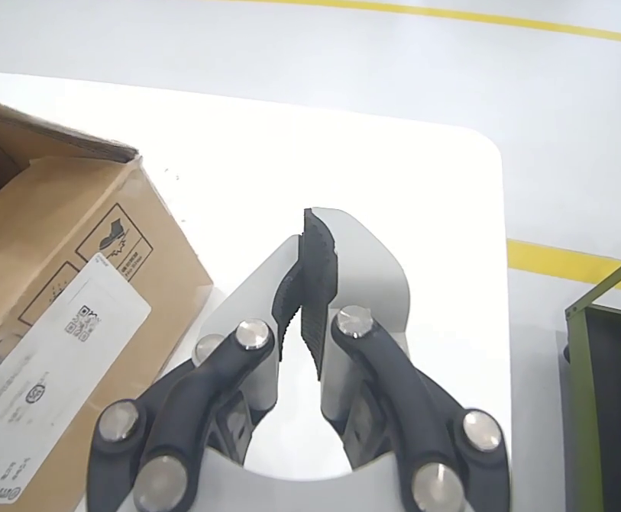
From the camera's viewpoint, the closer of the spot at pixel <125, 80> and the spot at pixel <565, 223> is the spot at pixel <565, 223>.
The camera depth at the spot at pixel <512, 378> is 34 inches.
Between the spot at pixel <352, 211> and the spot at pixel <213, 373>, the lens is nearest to the spot at pixel <213, 373>.
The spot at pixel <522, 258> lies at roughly 41 inches from the camera.
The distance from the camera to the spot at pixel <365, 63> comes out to 62 inches.
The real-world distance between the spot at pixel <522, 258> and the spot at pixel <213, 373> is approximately 45 inches.
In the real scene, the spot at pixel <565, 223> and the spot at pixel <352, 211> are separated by 41 inches, point to point.
